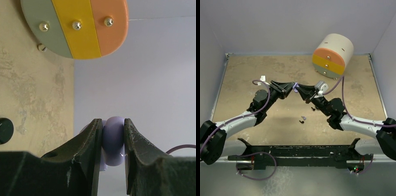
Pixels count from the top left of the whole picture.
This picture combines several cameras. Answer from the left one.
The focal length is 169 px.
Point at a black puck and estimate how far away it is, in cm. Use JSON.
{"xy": [0, 131], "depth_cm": 29.9}
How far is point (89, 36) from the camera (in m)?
0.416
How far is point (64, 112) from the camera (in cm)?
63.4
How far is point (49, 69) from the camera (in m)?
0.536
